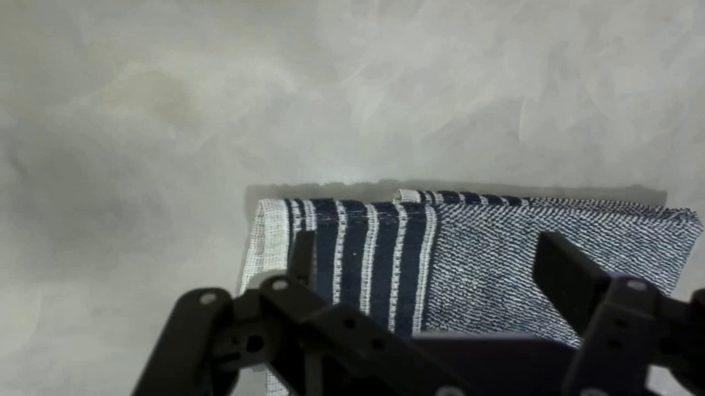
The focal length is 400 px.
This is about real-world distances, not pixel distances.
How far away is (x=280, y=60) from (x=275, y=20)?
0.020 meters

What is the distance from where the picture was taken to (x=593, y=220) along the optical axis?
30.2 centimetres

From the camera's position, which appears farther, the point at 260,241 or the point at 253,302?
the point at 260,241

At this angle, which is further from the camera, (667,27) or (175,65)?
(667,27)

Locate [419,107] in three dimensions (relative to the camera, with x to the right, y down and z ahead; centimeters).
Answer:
(4.3, -5.9, 25.5)

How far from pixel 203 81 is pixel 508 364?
0.190 meters

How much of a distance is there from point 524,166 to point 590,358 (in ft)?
0.799

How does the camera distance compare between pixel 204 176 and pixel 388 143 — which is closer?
pixel 204 176

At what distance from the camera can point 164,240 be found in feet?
0.750

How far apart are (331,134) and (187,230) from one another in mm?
100

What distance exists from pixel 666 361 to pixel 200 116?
8.49 inches

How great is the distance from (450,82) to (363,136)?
67mm

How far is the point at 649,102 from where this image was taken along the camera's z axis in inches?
12.79

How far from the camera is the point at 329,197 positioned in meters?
0.255

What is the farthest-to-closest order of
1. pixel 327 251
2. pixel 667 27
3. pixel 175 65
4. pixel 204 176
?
pixel 667 27 → pixel 327 251 → pixel 204 176 → pixel 175 65

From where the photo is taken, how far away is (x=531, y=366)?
0.286 feet

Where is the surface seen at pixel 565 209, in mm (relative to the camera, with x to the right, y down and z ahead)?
(158, 7, 299)

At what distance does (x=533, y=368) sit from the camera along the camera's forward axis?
0.285 ft

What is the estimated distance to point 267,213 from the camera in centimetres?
22.5

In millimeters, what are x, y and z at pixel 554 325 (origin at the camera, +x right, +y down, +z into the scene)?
(165, 102, 330)

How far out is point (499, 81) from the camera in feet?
0.884

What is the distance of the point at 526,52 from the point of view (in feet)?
0.882

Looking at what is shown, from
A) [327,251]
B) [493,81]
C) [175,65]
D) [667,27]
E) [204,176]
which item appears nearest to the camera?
[175,65]
